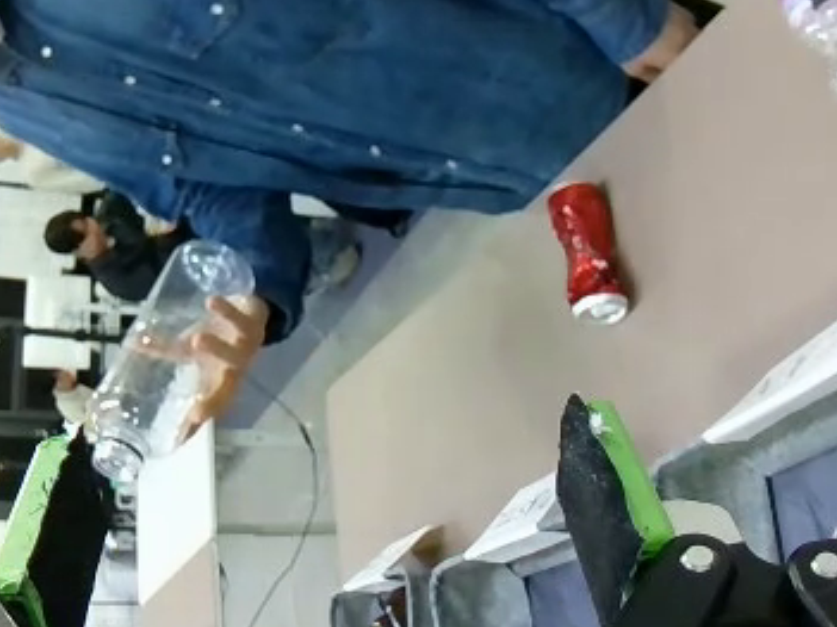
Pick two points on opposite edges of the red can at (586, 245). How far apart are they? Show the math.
Physical size ≈ 13.3 cm
Opposite edges: (573, 182), (604, 322)
Size in pixels = √((604 - 573)² + (322 - 182)²) = 143 px
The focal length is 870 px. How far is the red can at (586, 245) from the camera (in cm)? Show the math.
Distance = focal length × physical size / size in pixels = 870 × 13.3 / 143 = 80.9 cm
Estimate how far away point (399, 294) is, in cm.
308.0
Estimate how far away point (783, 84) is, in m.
0.591
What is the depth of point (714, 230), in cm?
65.4
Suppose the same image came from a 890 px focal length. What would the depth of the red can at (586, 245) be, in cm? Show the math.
Distance = focal length × physical size / size in pixels = 890 × 13.3 / 143 = 82.8 cm
